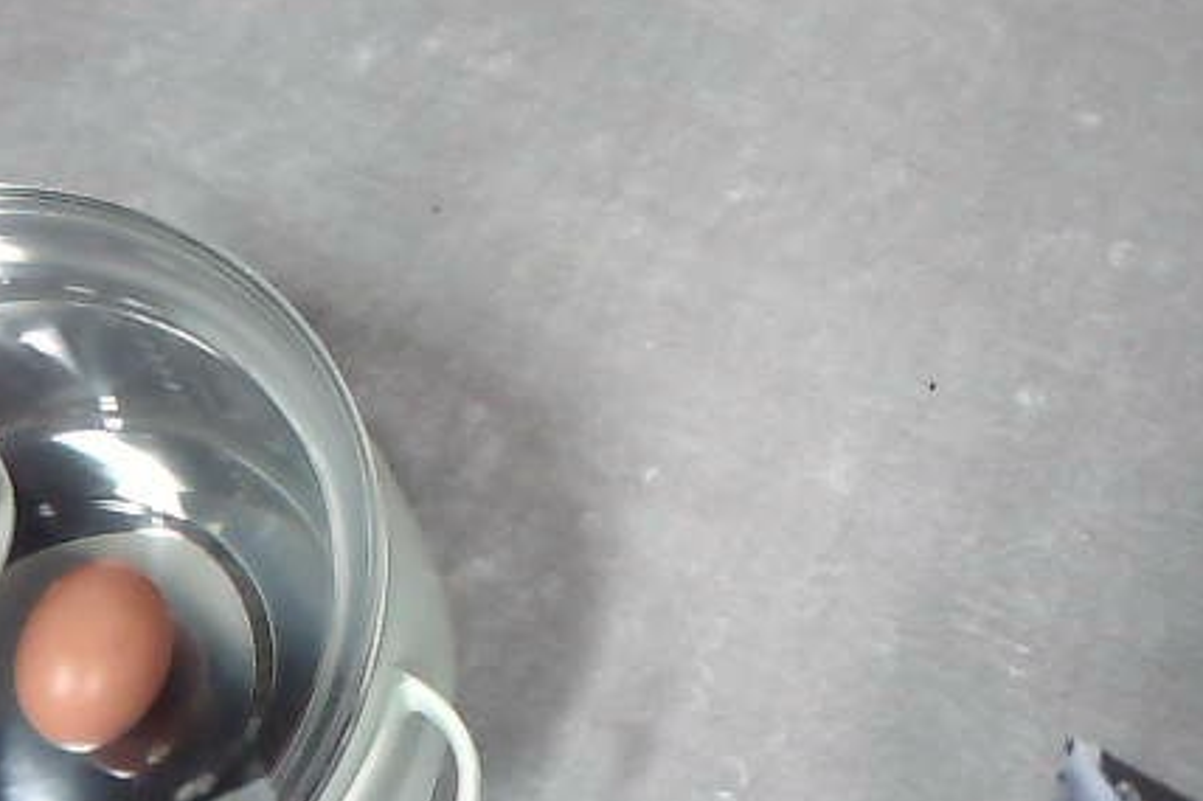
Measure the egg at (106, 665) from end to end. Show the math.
Physical size ≈ 4.6 cm
Opposite edges: (31, 609), (157, 703)
Apparent size = sqrt((157 - 31)^2 + (703 - 609)^2) = 157 px
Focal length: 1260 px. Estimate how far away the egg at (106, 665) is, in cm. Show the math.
Depth = focal length * physical size / apparent size = 1260 * 4.6 / 157 = 36.9 cm
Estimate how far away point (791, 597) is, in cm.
48.4
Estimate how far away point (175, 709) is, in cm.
41.1
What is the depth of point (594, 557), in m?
0.488
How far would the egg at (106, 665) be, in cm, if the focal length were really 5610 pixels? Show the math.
Depth = focal length * physical size / apparent size = 5610 * 4.6 / 157 = 164.4 cm
